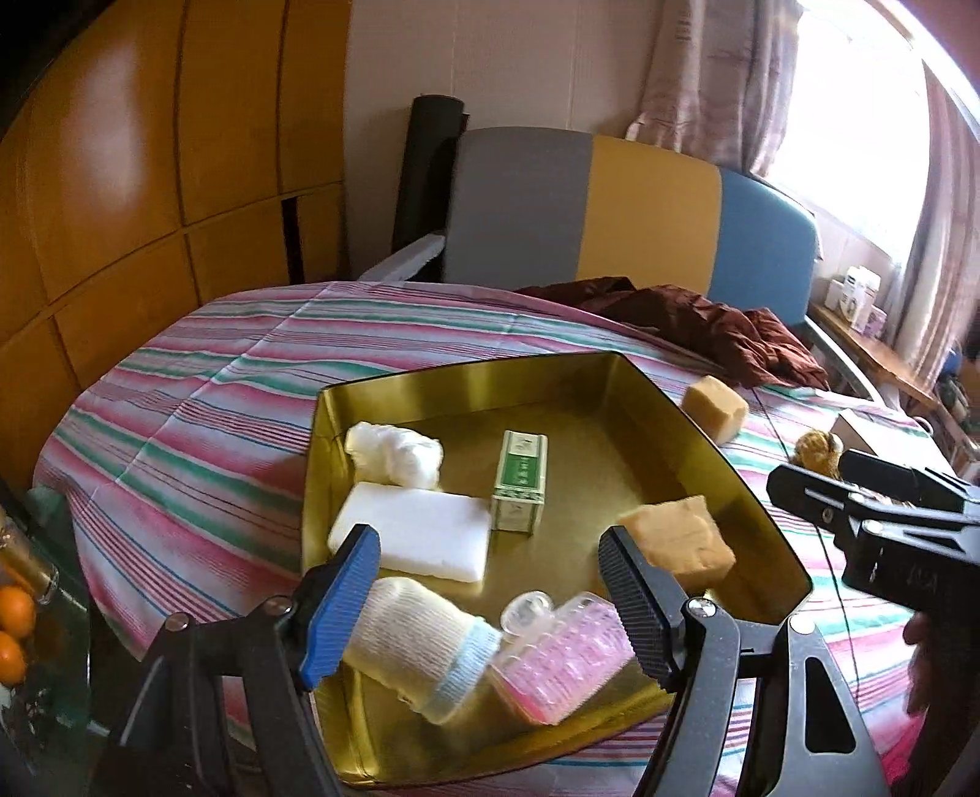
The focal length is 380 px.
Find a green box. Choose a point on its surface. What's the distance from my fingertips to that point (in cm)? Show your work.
Where the fingertips would meet: at (487, 527), depth: about 13.1 cm
Green box: at (519, 482), depth: about 24.2 cm
Ahead = object depth - fingertip depth = 24.2 - 13.1 = 11.1 cm
Right of the fingertips: about 2.1 cm
Down from the fingertips: about 0.0 cm
Total distance = sqrt(ahead^2 + right^2 + down^2) = sqrt(11.1^2 + 2.1^2 + 0.0^2) = 11.3 cm
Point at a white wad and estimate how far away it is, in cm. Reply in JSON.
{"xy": [395, 454], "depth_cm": 25.4}
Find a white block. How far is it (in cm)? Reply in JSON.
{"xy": [417, 537], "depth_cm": 22.0}
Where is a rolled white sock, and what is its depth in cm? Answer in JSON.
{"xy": [417, 644], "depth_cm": 14.7}
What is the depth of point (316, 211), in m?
1.028
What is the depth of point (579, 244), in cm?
90.0
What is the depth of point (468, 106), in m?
0.904
